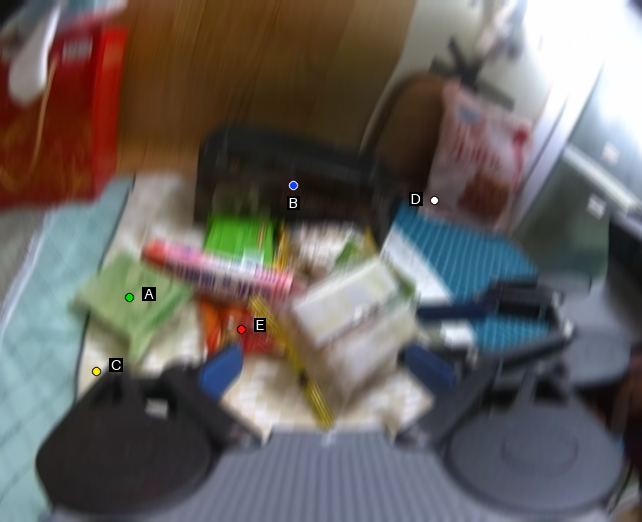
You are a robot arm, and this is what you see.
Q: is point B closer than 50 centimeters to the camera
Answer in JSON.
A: {"result": true}
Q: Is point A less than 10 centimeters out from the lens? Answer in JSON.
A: {"result": false}
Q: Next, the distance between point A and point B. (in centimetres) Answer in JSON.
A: {"result_cm": 16.6}
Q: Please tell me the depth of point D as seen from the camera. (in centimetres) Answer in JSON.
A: {"result_cm": 45.6}
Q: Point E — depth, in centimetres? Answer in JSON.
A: {"result_cm": 18.6}
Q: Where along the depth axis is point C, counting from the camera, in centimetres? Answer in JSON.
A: {"result_cm": 13.4}
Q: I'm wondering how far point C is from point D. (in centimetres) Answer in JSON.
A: {"result_cm": 48.6}
